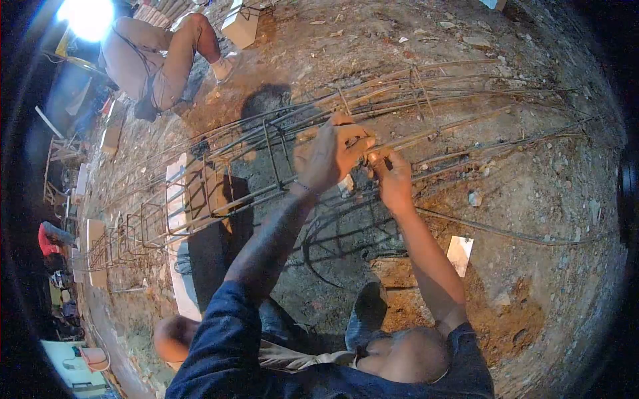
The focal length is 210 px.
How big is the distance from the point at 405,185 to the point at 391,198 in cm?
3.3

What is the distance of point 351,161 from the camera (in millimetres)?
290

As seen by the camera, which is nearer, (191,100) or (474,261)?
(474,261)

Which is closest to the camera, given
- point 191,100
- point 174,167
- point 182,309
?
point 182,309

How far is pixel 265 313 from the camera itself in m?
0.542

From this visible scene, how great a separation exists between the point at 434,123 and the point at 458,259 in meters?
0.454

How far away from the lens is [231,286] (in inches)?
9.96

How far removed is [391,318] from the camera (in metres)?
0.509

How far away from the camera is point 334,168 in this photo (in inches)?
10.93

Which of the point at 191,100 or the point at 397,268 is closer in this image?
the point at 397,268

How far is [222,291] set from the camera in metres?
0.246

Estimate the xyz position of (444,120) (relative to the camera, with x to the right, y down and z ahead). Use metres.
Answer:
(0.433, -0.269, 0.592)

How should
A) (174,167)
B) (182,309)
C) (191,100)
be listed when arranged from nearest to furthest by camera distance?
(182,309), (174,167), (191,100)

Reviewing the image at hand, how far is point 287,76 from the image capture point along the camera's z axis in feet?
2.573

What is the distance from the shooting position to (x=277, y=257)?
288 mm

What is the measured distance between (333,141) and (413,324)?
0.584 metres

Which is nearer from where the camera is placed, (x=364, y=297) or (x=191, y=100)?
(x=364, y=297)

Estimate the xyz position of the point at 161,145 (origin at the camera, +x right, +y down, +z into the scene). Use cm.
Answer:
(-97.4, -31.2, 94.1)

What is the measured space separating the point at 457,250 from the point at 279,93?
0.859m

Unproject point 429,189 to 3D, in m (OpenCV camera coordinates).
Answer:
(0.317, -0.021, 0.539)

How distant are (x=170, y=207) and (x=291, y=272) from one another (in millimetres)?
435

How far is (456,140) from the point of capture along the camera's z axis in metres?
0.549

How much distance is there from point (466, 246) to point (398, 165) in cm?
39.0
